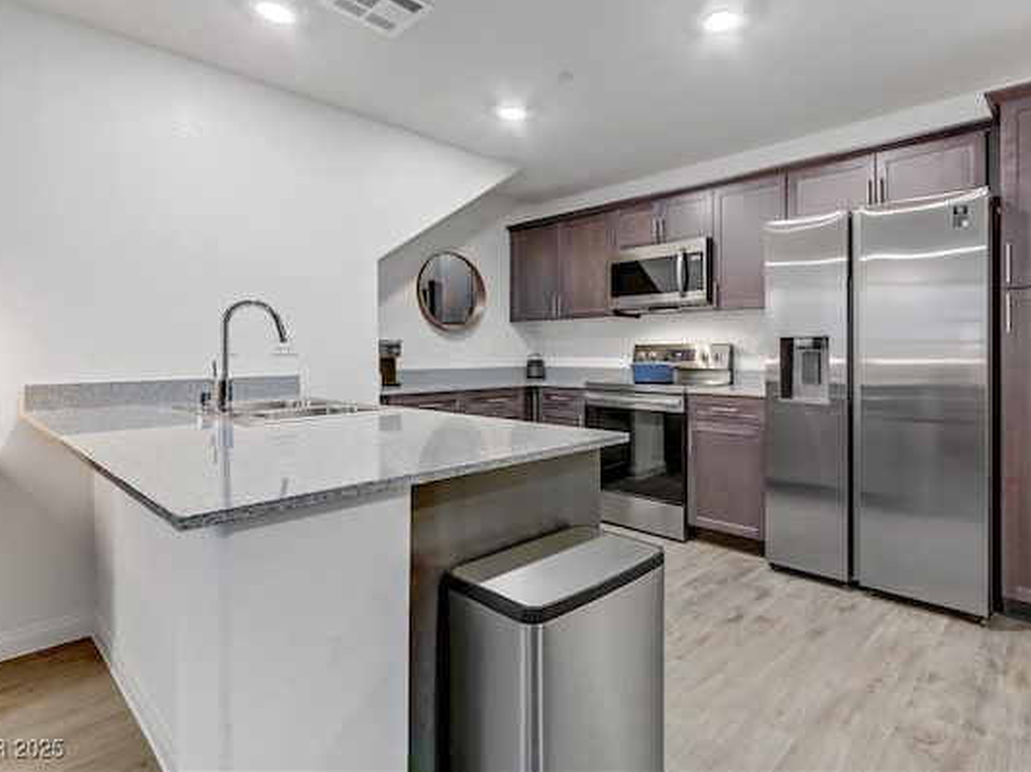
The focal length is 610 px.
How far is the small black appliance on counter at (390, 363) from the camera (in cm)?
415.2
